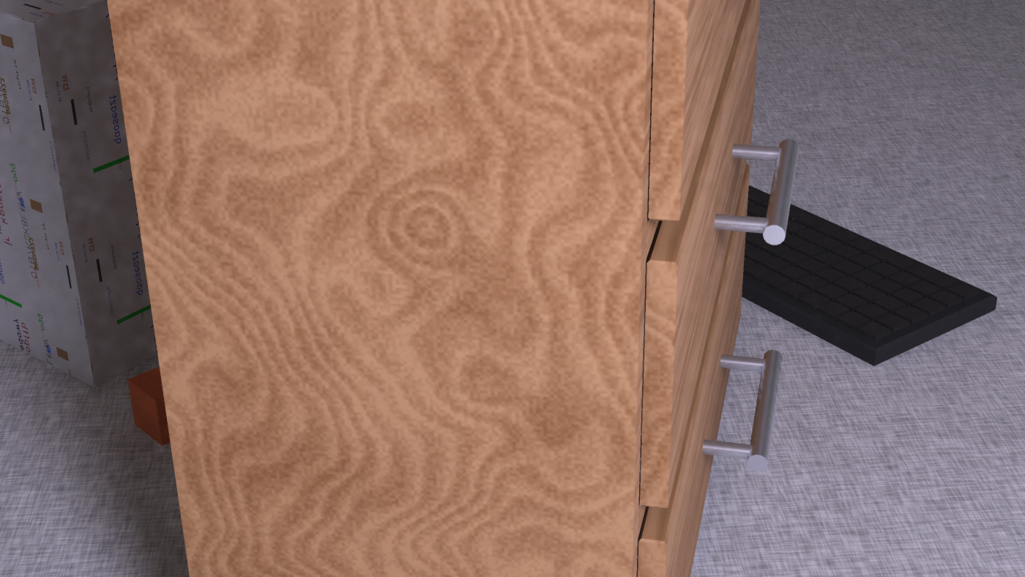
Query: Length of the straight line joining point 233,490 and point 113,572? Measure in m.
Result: The segment joining point 233,490 and point 113,572 has a length of 0.225 m.
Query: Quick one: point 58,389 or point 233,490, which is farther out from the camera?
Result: Of point 233,490 and point 58,389, the one sitting further away is point 58,389.
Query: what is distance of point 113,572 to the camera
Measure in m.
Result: The camera sees point 113,572 at a depth of 0.852 m.
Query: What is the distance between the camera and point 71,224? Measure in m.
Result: The depth at point 71,224 is 0.973 m.
